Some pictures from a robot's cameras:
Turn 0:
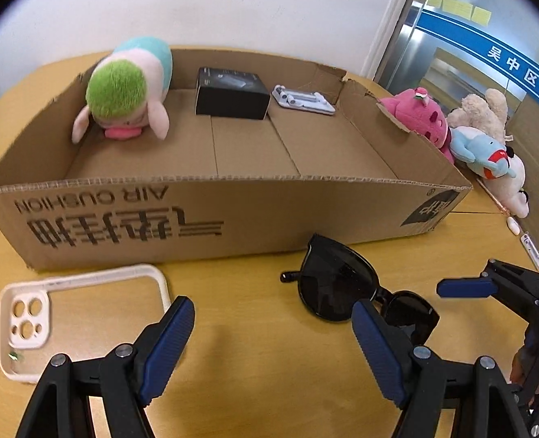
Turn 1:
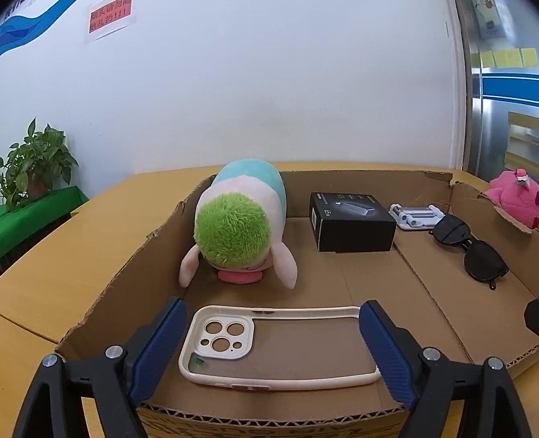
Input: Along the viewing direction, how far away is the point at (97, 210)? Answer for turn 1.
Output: 52.6 cm
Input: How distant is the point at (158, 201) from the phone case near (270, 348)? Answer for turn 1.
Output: 46.4 cm
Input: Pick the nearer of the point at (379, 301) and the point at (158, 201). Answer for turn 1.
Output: The point at (379, 301)
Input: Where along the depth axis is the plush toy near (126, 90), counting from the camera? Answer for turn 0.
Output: 17.6 cm
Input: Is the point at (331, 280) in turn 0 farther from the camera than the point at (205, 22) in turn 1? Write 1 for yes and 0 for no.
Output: 0
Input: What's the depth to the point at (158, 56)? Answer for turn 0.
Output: 22.7 cm
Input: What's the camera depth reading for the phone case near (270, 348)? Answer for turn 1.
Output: 17.6 cm
